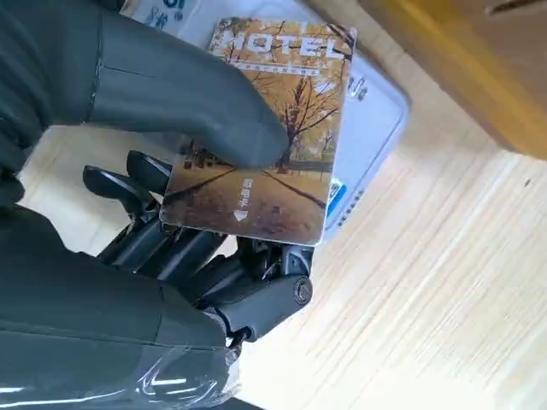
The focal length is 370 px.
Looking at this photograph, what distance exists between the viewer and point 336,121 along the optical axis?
119 millimetres

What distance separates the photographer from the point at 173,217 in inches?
4.84

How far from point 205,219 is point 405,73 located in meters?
0.138

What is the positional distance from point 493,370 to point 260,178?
0.837ft

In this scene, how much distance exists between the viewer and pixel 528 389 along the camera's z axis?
278 millimetres

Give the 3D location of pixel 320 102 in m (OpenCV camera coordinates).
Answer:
(0.016, -0.033, 0.121)

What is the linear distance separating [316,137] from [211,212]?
0.042 meters

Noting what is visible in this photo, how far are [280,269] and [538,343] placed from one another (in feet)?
0.829

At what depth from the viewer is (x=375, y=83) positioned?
0.162m

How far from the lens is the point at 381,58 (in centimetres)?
18.9

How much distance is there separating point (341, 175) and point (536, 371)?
24.4 cm

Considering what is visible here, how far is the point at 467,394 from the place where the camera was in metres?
0.264

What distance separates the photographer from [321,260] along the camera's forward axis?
0.199m

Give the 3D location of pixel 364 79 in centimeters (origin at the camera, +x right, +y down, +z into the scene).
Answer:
(4.0, -5.5, 16.1)

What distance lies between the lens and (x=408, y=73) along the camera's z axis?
0.193 meters

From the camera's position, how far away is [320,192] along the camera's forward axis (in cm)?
11.6

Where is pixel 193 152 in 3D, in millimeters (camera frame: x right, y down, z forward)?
(-27, -18, 125)

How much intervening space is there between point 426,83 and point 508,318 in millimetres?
177
